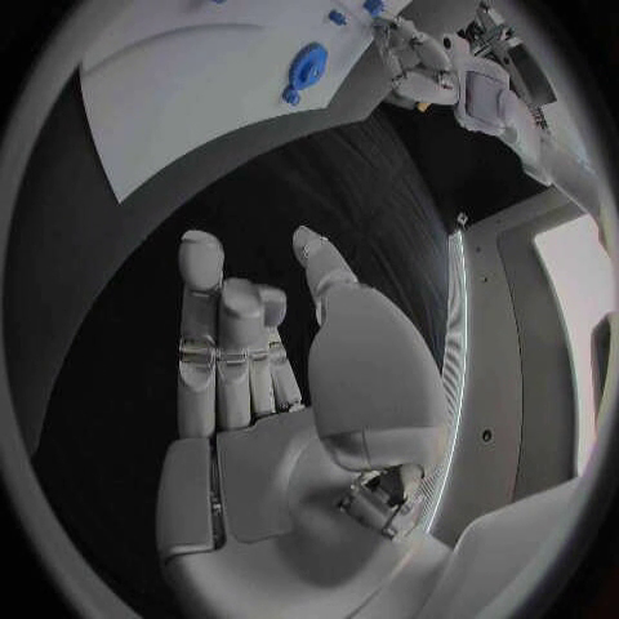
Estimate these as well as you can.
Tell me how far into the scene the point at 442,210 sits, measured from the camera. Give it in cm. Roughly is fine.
196 cm, roughly.
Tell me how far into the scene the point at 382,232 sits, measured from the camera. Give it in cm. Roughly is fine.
It's 110 cm away.
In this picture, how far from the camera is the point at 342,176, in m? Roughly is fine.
Close to 0.99 m.
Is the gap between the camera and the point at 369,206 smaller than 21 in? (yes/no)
No
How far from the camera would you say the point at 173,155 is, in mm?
Approximately 121 mm.
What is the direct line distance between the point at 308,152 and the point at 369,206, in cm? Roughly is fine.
Roughly 50 cm.
